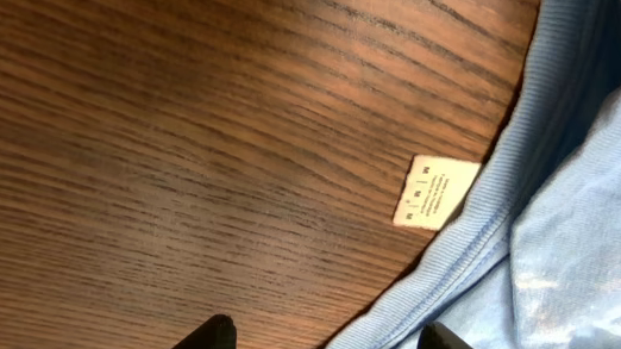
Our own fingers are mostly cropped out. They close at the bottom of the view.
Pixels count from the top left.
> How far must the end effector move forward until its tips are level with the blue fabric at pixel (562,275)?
That'd be 0.055 meters.
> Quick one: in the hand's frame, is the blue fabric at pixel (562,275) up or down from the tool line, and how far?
Move 0.023 meters down.
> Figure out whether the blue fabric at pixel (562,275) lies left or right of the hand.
Easy: right.
